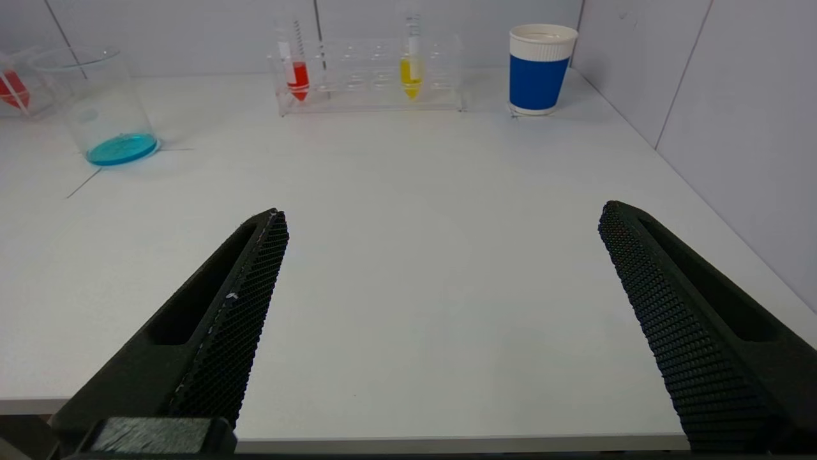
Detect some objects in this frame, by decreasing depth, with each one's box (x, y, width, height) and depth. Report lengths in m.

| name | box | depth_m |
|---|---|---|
| clear test tube rack | [268, 21, 197, 95] | 0.578 |
| red liquid test tube | [287, 61, 23, 41] | 0.526 |
| yellow liquid test tube | [401, 57, 22, 43] | 0.513 |
| blue white paper cup | [510, 24, 68, 92] | 0.462 |
| clear plastic cup | [30, 47, 130, 118] | 0.415 |

